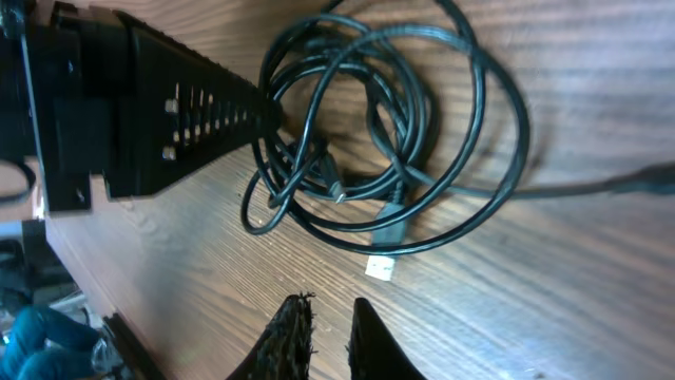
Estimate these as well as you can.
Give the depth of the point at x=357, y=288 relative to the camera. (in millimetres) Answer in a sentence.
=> From the lens, the point at x=357, y=288 is about 223 mm away.
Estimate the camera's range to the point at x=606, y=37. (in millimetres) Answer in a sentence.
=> The point at x=606, y=37 has a depth from the camera of 131 mm.
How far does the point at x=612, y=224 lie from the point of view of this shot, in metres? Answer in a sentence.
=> From where the picture was taken, the point at x=612, y=224 is about 0.136 m away.
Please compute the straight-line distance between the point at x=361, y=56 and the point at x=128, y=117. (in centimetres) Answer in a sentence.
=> Between the point at x=361, y=56 and the point at x=128, y=117, the distance is 12.0 cm.
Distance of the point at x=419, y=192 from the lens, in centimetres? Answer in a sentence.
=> Seen from the camera, the point at x=419, y=192 lies at a depth of 18.7 cm.
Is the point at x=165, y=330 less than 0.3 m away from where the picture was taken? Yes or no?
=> No
